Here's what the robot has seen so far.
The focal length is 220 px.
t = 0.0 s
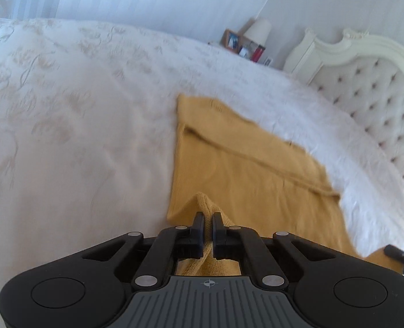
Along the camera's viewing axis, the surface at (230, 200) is 288 millimeters out.
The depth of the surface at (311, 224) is 335 millimeters.
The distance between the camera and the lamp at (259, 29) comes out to 1543 millimeters.
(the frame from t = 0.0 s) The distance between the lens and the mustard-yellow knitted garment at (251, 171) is 355 millimeters.
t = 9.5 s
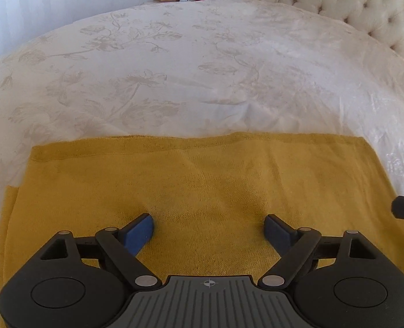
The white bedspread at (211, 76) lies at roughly 290 millimeters from the camera.
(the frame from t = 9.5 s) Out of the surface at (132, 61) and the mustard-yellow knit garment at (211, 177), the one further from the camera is the surface at (132, 61).
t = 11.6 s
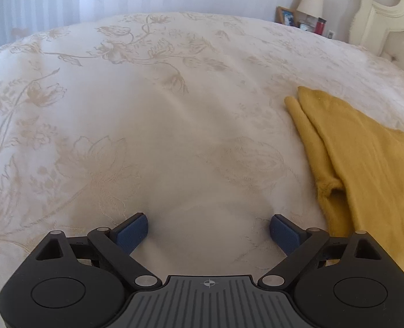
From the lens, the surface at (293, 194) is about 144 millimeters away.
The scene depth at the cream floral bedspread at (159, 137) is 164 millimeters.
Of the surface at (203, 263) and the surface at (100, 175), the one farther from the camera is the surface at (100, 175).
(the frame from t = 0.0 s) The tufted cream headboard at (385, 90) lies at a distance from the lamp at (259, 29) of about 1145 millimeters.
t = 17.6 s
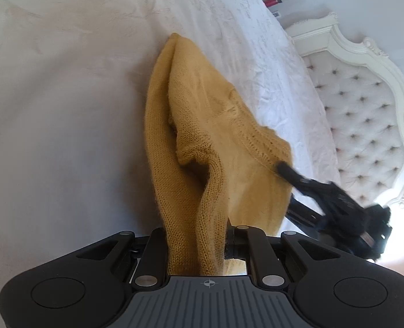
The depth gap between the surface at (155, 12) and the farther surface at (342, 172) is 1169 millimeters.
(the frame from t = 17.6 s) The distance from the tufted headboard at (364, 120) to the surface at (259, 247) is 1603 millimeters.
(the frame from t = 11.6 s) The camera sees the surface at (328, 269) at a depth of 59 millimeters.
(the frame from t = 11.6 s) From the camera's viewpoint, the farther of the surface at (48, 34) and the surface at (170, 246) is the surface at (48, 34).
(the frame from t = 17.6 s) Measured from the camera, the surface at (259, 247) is 82 millimeters away.
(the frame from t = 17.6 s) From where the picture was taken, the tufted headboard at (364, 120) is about 1172 millimeters away.
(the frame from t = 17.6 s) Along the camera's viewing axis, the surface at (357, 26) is 1048 millimeters out.
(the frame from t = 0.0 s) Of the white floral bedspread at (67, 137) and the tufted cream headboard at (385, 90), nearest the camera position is the white floral bedspread.
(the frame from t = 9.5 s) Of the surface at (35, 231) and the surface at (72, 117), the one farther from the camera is the surface at (72, 117).
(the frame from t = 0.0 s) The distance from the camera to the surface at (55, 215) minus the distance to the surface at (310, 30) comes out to -1177 millimeters.
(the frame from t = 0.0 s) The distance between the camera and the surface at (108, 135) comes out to 264 millimeters.
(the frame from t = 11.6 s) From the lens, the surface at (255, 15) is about 1257 millimeters away.
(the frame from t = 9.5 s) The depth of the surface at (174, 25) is 441 millimeters.
